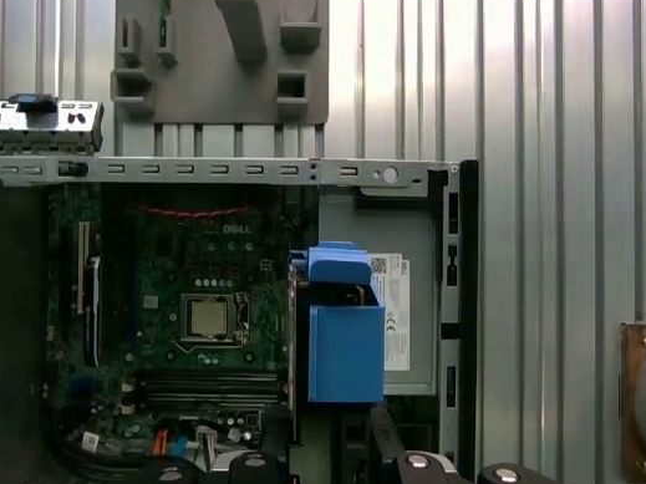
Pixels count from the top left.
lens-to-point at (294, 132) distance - 48.0 cm.
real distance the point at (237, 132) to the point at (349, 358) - 38.9 cm.
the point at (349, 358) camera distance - 12.7 cm.
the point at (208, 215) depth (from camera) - 45.6 cm.
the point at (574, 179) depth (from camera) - 49.7 cm.
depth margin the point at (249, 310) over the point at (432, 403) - 12.2 cm.
